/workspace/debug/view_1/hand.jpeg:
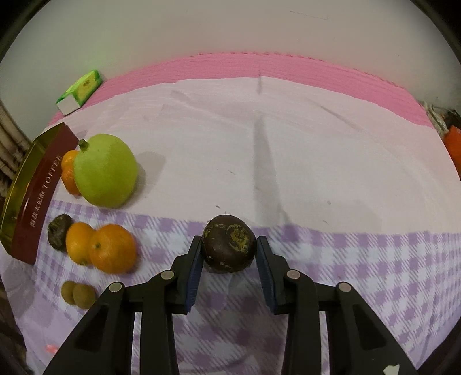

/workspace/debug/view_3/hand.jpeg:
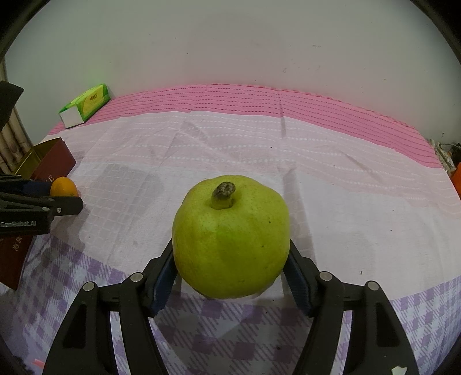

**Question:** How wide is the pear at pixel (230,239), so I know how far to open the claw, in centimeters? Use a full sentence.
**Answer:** The estimated width of the pear at pixel (230,239) is 5.8cm.

